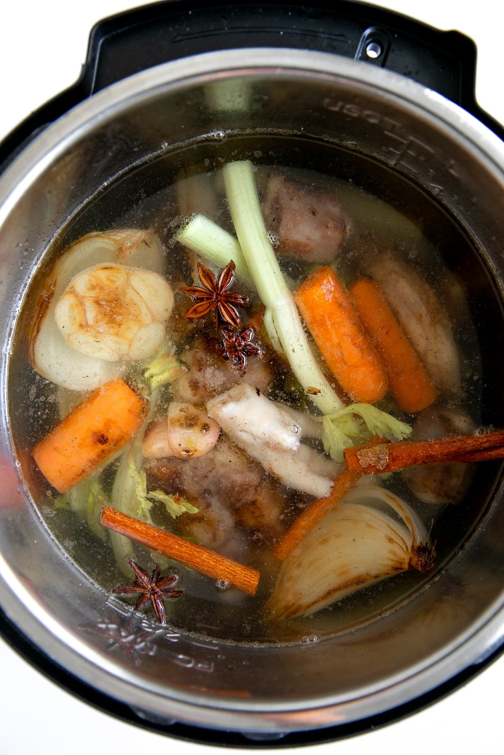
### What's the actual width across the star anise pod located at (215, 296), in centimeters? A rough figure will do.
Approximately 3 centimeters

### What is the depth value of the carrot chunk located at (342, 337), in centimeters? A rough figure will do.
Approximately 29 centimeters

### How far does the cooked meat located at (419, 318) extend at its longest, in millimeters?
Approximately 73 millimeters

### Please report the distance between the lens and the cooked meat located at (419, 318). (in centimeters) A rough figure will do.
Approximately 29 centimeters

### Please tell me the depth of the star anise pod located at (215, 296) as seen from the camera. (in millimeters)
Approximately 287 millimeters

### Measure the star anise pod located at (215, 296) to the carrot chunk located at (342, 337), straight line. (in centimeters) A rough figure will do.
Approximately 6 centimeters

